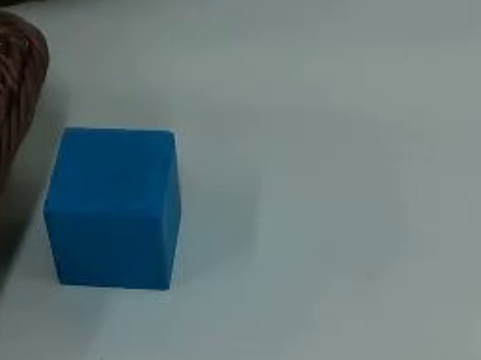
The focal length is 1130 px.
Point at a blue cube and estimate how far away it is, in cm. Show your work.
Location: (112, 206)
Endpoints: (109, 287), (113, 130)
Size in pixels = sqrt((113 - 109)^2 + (287 - 130)^2) = 157 px
True size ≈ 6.8 cm
Depth = focal length * true size / size in pixels = 1130 * 6.8 / 157 = 48.9 cm
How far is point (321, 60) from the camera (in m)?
0.586
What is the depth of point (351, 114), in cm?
55.9
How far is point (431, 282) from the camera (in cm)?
49.1
